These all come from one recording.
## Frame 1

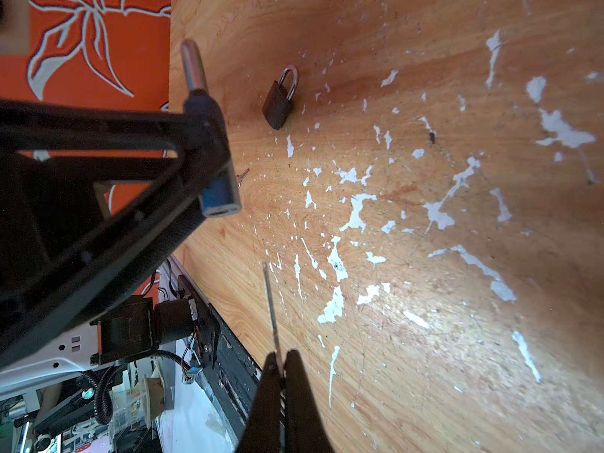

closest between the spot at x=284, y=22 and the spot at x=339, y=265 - The spot at x=339, y=265
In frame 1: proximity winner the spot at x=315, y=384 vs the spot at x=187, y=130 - The spot at x=187, y=130
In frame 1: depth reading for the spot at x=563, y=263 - 4.3 in
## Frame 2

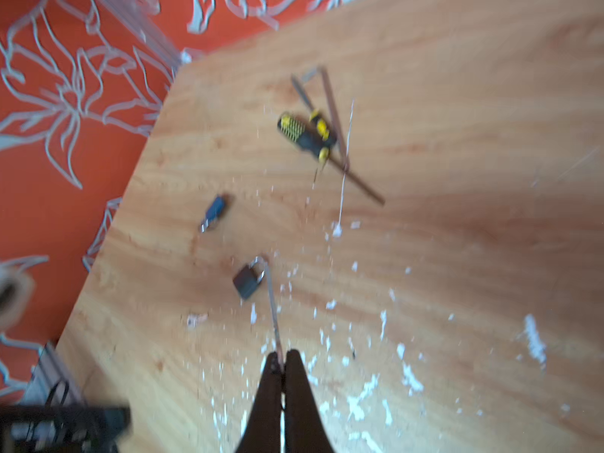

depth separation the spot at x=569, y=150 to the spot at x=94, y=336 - 9.3 in
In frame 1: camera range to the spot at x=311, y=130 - 8.5 in
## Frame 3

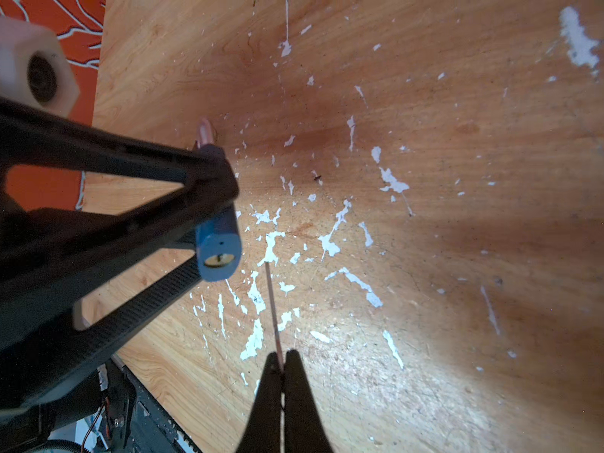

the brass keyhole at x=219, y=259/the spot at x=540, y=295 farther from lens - The spot at x=540, y=295
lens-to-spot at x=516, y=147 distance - 4.9 in
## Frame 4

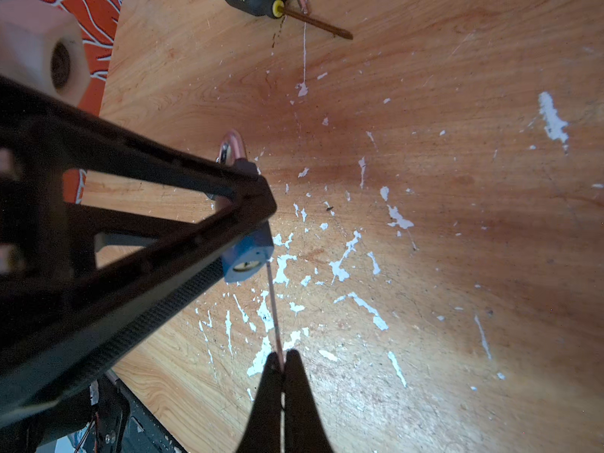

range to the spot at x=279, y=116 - 9.8 in
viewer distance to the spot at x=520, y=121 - 6.0 in
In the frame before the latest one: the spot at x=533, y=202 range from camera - 4.7 in
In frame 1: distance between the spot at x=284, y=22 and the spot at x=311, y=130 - 4.4 in
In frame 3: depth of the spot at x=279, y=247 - 7.9 in
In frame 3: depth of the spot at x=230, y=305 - 9.0 in
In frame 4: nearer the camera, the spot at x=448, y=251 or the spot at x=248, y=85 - The spot at x=448, y=251
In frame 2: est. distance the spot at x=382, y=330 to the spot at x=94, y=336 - 20.7 in
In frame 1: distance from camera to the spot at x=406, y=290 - 6.3 in
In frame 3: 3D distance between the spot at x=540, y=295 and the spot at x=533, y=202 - 1.5 in
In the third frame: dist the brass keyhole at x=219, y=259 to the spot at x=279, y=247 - 4.4 in
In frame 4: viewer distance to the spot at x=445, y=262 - 6.4 in
